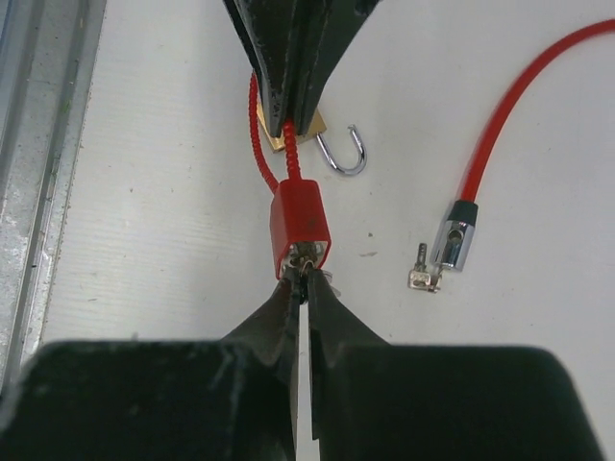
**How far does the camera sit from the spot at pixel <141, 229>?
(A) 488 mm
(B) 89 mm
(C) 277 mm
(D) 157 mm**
(C) 277 mm

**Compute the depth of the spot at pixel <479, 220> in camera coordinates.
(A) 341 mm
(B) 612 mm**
(A) 341 mm

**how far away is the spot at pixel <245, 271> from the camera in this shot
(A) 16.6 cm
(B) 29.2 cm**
(B) 29.2 cm

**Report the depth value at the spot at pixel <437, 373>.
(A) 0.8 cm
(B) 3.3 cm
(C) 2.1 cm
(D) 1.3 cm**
(B) 3.3 cm

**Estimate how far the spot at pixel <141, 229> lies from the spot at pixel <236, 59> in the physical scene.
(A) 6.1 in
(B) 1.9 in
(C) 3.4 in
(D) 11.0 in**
(A) 6.1 in

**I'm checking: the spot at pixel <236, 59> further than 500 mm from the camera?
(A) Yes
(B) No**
(B) No

